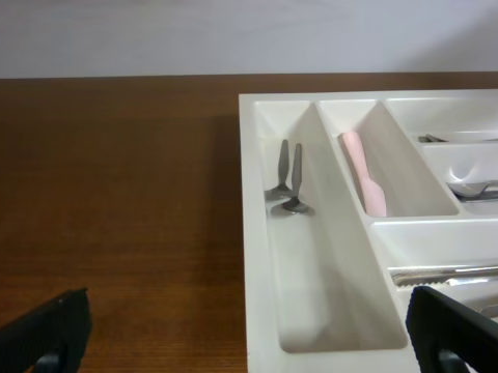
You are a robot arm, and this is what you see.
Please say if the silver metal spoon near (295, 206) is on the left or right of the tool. right
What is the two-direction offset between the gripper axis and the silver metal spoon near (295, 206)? 0.043 m right, 0.091 m down
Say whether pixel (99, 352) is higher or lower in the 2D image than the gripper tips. lower
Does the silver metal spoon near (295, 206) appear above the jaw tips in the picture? yes
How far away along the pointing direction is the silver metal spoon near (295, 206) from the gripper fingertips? ~0.219 m
